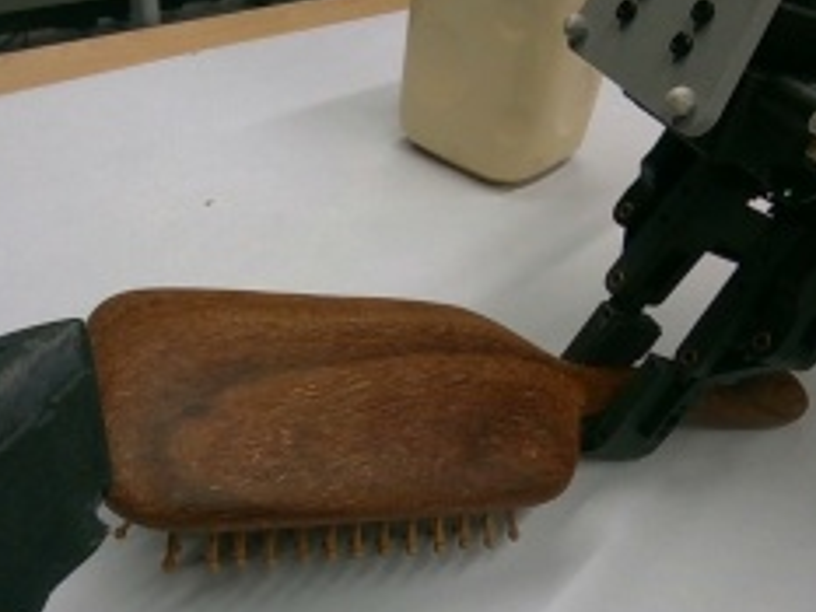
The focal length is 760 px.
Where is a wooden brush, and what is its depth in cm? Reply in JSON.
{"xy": [334, 424], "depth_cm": 18.1}
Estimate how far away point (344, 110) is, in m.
0.425
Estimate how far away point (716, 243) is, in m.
0.231
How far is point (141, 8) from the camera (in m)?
1.689
